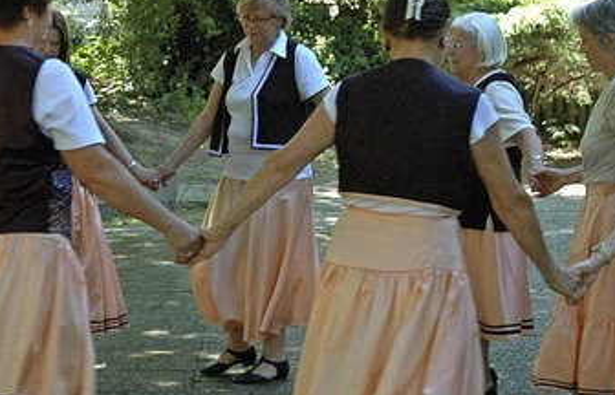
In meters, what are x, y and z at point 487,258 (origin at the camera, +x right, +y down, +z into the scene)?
(0.75, 0.26, 7.17)

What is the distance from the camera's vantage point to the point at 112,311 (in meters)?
7.89

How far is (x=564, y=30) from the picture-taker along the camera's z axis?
72.2 feet

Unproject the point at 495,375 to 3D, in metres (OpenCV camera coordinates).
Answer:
(0.86, 0.82, 7.94)

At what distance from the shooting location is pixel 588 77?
74.0 feet

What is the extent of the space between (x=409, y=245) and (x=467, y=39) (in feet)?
7.73

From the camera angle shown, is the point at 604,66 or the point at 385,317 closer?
the point at 385,317

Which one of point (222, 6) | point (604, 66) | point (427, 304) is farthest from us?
point (222, 6)

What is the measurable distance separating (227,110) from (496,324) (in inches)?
75.8

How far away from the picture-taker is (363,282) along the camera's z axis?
4.94 m

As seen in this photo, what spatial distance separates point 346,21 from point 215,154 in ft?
55.4

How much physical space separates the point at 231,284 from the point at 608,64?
9.10ft

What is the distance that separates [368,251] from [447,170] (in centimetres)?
33

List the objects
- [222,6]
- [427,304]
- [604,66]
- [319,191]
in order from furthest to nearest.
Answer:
1. [222,6]
2. [319,191]
3. [604,66]
4. [427,304]

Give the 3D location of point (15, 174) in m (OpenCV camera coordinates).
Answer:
(-0.84, -0.07, 4.91)

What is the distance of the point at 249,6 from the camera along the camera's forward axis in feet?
26.7

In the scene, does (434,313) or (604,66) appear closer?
(434,313)

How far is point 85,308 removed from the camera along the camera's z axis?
502 centimetres

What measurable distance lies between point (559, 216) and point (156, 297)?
214 inches

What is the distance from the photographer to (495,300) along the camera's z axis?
23.3 ft

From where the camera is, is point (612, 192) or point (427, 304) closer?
point (427, 304)

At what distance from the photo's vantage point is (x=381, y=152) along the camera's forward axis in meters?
4.90

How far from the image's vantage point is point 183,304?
10.9 metres
